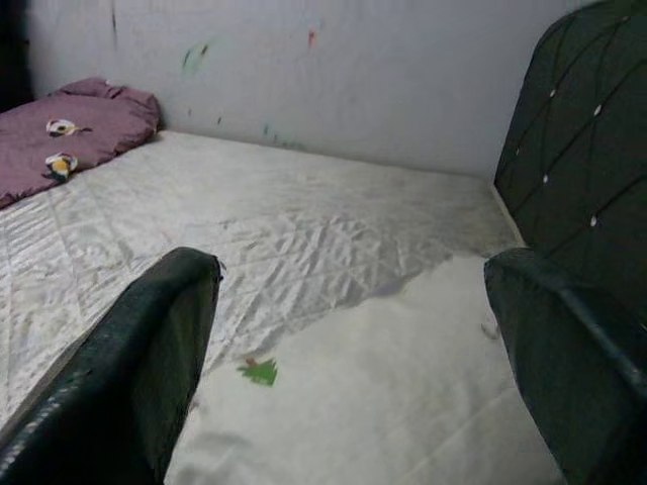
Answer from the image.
Check if the surface at <308, 229> is closer to camera than the surface at <285, 352>. Return a boolean. Answer: false
Which sits further from the lens, the surface at <253, 397> or the surface at <212, 282>? Answer: the surface at <253, 397>
Which object lies further away from the lens, the surface at <602, 93> or the surface at <308, 348>? Answer: the surface at <602, 93>
I need to know: is the surface at <352, 256> over 60cm from the camera? Return a boolean. Answer: true
